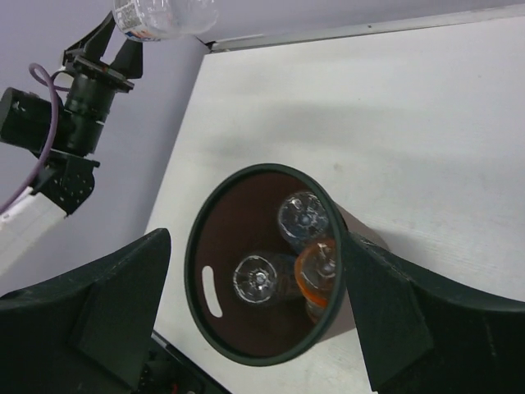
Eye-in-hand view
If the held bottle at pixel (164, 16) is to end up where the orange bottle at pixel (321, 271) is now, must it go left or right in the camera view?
right
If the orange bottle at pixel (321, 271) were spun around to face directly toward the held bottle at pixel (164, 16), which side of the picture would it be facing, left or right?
left
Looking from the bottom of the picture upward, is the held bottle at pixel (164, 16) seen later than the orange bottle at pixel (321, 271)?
yes
